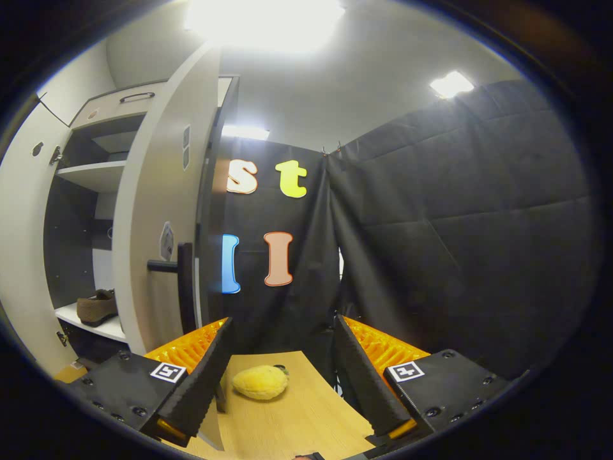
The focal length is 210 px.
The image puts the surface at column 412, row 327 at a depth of 653 mm.
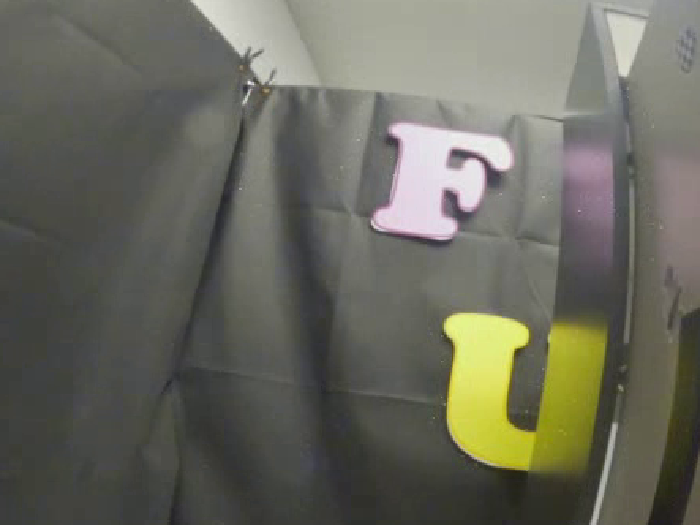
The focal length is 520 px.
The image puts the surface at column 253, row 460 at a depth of 930 mm.
